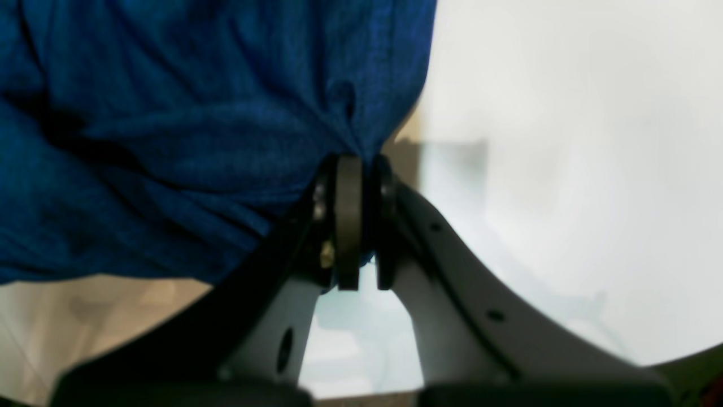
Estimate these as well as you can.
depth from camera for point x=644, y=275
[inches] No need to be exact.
6in.
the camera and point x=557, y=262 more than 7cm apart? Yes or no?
Yes.
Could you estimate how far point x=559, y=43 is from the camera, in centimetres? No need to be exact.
It's about 14cm away.
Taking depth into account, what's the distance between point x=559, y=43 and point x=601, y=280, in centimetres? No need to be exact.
About 12cm, straight-line.
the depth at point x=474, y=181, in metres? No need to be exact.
I'd say 0.15m.
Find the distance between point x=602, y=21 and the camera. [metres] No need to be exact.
0.13m or so.
